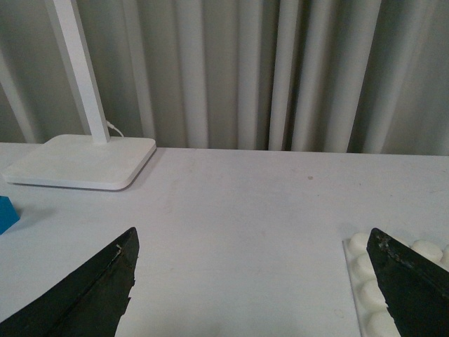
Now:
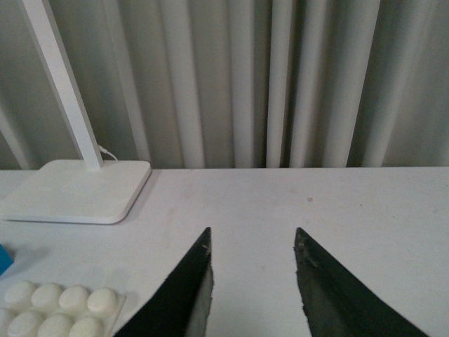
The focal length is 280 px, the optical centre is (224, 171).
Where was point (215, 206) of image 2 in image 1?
[217, 179]
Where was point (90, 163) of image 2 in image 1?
[98, 137]
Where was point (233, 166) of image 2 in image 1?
[236, 146]
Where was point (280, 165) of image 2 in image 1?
[282, 147]
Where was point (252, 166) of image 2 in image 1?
[255, 147]
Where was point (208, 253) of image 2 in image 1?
on the gripper
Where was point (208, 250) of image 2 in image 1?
on the gripper
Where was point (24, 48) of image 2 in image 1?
[39, 22]
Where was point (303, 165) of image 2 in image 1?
[305, 148]
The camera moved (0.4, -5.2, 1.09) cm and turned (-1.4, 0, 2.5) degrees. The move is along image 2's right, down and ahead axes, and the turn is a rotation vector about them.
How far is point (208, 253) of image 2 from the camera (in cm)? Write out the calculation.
Match in image 1: it moves with the camera, so can't triangulate
Depth by eye ≈ 8.5 cm
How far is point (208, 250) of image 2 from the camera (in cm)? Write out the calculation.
Match in image 1: it moves with the camera, so can't triangulate
Depth by eye ≈ 8.6 cm
